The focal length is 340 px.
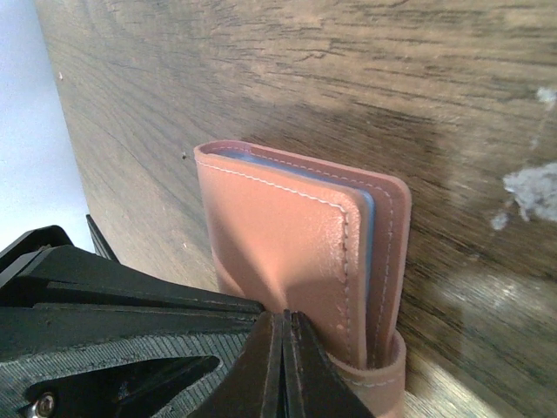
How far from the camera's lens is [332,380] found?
59 mm

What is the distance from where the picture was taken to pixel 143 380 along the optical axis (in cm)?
12.0

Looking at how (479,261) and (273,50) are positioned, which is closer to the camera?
(479,261)

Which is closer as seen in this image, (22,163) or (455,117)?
(455,117)

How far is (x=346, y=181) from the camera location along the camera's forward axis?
0.08 meters

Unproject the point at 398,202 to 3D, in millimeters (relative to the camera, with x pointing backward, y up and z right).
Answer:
(-73, 1, 26)

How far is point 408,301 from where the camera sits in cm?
8.4

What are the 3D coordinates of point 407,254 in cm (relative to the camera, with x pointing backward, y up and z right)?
(-8.0, -1.1, 3.1)

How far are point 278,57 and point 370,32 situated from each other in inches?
1.24

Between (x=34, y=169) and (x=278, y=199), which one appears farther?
(x=34, y=169)

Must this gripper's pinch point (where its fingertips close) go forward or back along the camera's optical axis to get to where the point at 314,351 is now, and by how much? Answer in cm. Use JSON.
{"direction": "back", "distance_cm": 2.6}

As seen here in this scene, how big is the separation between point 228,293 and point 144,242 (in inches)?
7.47

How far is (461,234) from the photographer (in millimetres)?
69

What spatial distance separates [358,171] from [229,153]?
50 mm

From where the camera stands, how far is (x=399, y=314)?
88 millimetres

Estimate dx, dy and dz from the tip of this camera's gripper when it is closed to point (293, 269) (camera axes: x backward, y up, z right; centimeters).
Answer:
(0.8, 1.9, 0.3)

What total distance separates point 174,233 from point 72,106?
26.1 centimetres

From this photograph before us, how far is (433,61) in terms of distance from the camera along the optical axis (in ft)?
0.21

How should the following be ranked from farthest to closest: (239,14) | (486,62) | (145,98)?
(145,98)
(239,14)
(486,62)

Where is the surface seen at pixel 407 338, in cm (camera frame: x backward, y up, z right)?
(-8.8, -3.4, 3.4)

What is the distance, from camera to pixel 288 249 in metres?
0.09

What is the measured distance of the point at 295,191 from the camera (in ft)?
0.25

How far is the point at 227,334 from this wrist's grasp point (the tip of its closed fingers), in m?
0.02

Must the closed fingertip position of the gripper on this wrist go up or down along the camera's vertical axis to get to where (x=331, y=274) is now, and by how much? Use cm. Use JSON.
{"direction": "up", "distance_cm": 2.0}

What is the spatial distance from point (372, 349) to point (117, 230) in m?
0.35

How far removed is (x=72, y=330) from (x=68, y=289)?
0.02 meters

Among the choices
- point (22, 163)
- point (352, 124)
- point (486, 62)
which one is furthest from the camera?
point (22, 163)
